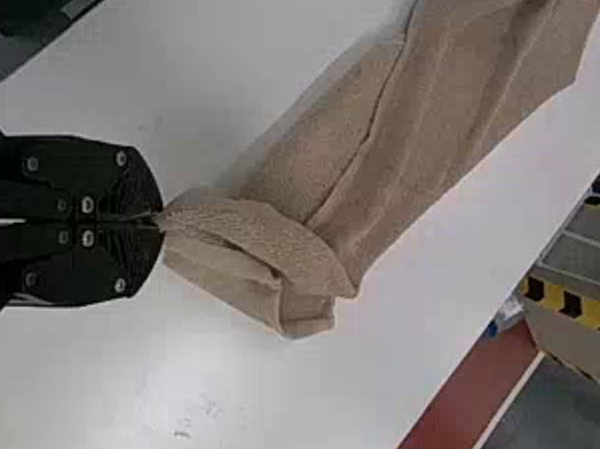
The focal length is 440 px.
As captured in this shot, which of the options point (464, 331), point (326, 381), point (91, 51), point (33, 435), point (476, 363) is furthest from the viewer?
point (476, 363)

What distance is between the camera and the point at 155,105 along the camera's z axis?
11.64 inches

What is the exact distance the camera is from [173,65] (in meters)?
0.294

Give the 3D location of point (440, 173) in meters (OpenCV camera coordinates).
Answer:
(0.150, -0.055, 0.461)

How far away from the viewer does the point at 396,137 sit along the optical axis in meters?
0.399

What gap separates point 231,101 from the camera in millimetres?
324

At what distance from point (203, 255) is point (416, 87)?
0.245m

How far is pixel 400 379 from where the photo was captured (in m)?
0.548

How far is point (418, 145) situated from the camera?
1.414 ft

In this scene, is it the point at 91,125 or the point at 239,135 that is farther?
the point at 239,135

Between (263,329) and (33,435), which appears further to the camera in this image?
(263,329)

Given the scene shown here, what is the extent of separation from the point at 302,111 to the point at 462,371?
234.8 centimetres

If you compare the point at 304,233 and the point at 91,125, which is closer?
the point at 91,125

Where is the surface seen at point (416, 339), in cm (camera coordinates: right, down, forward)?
(14.6, 14.5, 54.4)

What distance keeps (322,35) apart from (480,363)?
2494 millimetres

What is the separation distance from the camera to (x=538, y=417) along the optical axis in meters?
3.227

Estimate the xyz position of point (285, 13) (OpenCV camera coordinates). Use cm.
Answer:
(-1.0, -16.0, 32.7)

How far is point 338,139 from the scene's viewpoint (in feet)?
1.235

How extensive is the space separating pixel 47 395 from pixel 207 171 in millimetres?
196

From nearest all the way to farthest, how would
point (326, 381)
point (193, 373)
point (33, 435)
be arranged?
point (33, 435), point (193, 373), point (326, 381)

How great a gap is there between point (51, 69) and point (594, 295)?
243.3 centimetres

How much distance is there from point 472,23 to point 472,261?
29.1 centimetres

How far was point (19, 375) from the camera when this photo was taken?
0.977ft
